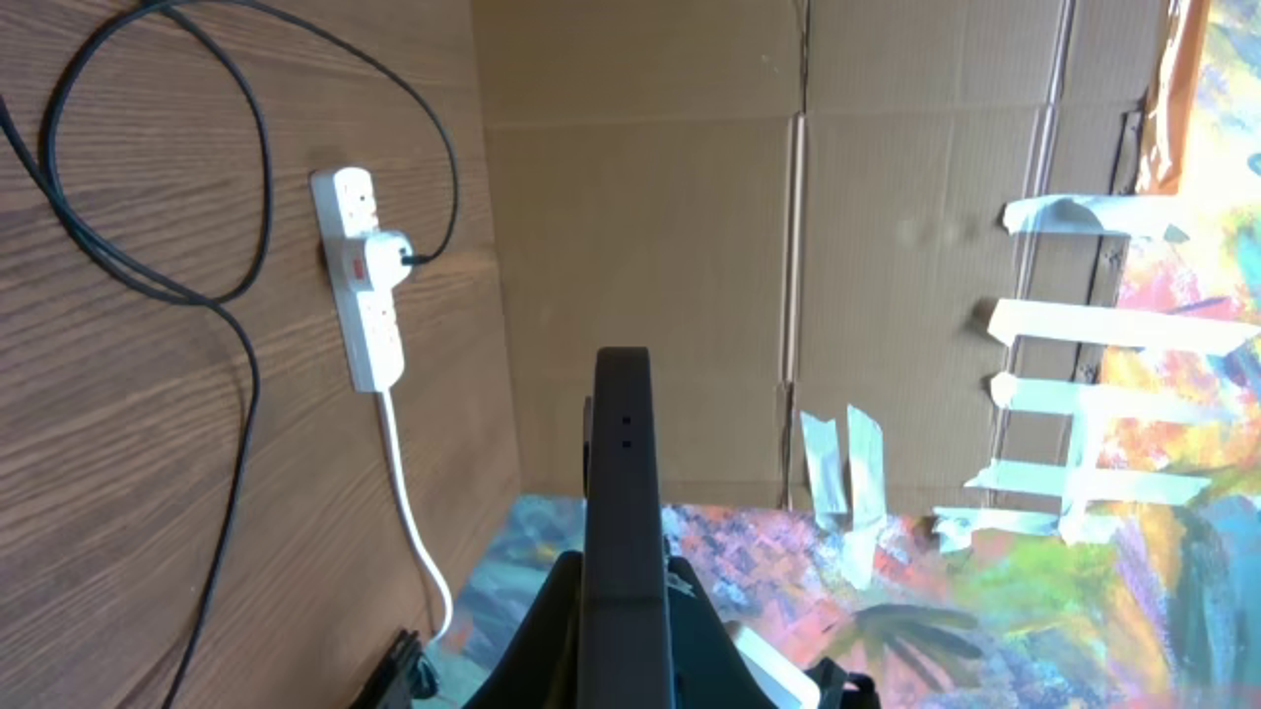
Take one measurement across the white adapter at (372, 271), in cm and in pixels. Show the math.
Physical span: about 20.6 cm
Edges: (350, 167), (395, 381)
Apparent span = sqrt((395 - 350)^2 + (381 - 167)^2) = 219 px
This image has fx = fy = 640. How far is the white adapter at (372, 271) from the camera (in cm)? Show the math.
Distance from the camera = focal length * physical span / apparent span = 640 * 20.6 / 219 = 60.2 cm
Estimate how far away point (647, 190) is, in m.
0.91
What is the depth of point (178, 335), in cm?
41.9
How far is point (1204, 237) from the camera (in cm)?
82.7
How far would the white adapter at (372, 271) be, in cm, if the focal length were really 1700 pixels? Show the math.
Distance from the camera = focal length * physical span / apparent span = 1700 * 20.6 / 219 = 159.9 cm
